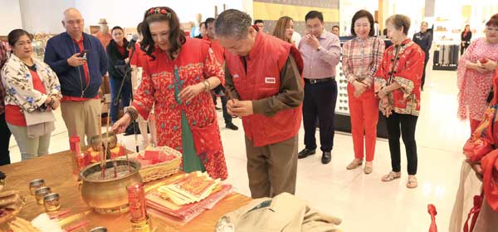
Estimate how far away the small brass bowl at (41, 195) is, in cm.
146.7
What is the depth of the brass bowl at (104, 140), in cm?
189.4
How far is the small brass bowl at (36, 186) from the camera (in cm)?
157.8
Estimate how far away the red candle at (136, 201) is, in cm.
118.0
